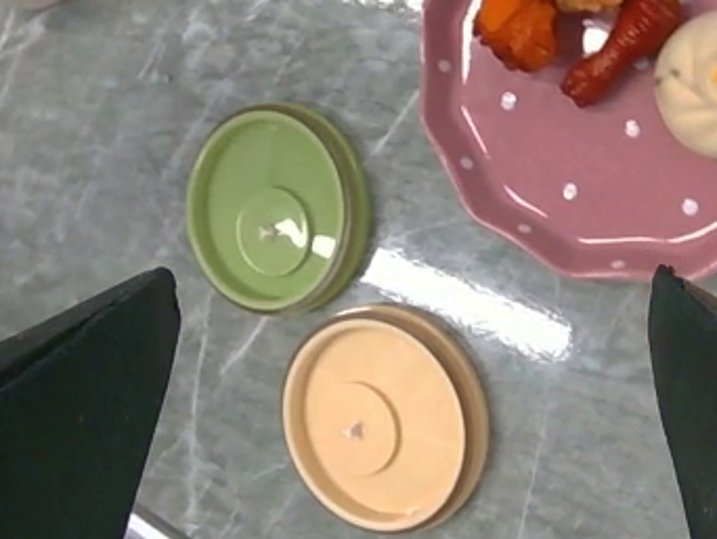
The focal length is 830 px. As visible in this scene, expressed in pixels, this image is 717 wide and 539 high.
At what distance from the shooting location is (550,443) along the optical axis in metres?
0.39

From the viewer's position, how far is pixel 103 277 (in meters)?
0.53

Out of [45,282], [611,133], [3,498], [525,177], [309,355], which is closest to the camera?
[3,498]

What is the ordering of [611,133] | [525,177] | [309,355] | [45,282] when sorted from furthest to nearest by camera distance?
[45,282] > [309,355] > [525,177] > [611,133]

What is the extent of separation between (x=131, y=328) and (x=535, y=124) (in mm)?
267

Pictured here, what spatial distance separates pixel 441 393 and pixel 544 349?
5.4 centimetres

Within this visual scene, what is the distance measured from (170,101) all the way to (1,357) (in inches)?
15.95

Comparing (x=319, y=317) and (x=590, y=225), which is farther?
(x=319, y=317)

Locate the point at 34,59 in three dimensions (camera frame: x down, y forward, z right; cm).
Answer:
(-13.8, 55.0, -21.2)

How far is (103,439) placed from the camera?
12.5cm

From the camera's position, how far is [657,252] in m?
0.34

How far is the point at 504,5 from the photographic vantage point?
0.34 meters

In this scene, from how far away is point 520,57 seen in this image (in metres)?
0.34

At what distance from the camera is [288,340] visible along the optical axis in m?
0.46

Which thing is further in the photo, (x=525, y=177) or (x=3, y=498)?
(x=525, y=177)

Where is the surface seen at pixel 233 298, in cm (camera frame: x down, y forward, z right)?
(1.5, 45.5, -6.6)

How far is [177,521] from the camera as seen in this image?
0.52 metres

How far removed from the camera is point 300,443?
1.463ft

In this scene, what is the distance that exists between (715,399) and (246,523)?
41.4 cm

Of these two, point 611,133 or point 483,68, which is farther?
point 483,68

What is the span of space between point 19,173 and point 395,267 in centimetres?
29.2

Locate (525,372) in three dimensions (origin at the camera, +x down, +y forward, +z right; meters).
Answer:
(0.048, 0.388, 0.079)

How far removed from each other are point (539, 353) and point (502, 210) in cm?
7.0
